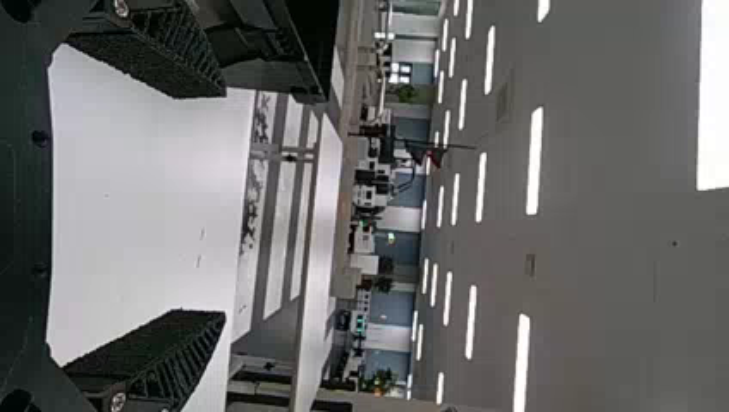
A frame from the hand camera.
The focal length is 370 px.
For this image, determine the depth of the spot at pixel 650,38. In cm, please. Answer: approximately 261.6 centimetres
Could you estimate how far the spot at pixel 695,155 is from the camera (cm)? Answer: approximately 211.1 centimetres
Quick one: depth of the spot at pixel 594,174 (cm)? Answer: approximately 314.3 centimetres
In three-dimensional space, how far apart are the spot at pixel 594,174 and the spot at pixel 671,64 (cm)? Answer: approximately 100.0 centimetres
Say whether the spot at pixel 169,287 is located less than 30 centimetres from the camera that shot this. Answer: no
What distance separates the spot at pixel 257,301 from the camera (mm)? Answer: approximately 3072 millimetres
